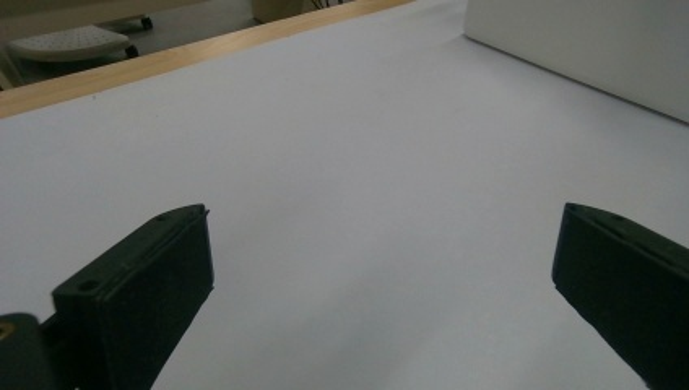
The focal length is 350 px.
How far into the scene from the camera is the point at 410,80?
1.136ft

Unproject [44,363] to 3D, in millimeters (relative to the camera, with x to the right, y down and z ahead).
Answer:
(-40, 22, 46)

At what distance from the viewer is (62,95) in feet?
1.113

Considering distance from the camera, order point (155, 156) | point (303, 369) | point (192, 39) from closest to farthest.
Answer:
point (303, 369) < point (155, 156) < point (192, 39)

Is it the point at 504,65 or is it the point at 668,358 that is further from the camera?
the point at 504,65

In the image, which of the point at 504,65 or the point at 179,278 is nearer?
the point at 179,278

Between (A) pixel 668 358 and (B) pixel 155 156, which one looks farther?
(B) pixel 155 156

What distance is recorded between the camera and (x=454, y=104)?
320mm

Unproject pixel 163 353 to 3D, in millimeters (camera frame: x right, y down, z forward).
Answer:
(-36, 32, 70)

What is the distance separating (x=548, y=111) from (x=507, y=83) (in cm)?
5.2

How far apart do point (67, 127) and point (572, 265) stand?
0.341 meters

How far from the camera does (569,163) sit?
26.8cm

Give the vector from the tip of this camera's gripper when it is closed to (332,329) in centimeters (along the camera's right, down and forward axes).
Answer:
(-1.6, 5.8, 6.0)

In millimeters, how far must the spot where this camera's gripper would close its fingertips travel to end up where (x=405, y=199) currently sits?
126

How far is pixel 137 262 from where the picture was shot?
6.4 cm

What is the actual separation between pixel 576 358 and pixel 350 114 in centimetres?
22.7

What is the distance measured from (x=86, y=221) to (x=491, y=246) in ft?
0.806

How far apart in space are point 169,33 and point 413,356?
2.025 meters

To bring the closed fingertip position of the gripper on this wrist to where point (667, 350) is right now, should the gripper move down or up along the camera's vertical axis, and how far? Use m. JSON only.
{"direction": "down", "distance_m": 0.021}

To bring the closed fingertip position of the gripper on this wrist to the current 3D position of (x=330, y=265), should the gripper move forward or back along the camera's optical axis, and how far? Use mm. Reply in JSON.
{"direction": "forward", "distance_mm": 85}

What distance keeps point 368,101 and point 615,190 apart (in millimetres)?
202

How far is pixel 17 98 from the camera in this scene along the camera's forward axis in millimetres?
331

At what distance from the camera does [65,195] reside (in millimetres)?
227

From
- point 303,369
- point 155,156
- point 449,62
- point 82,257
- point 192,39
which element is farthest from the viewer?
point 192,39

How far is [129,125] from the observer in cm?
28.0

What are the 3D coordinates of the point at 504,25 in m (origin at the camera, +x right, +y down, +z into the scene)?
(0.173, -0.184, 0.380)

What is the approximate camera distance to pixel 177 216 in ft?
0.266
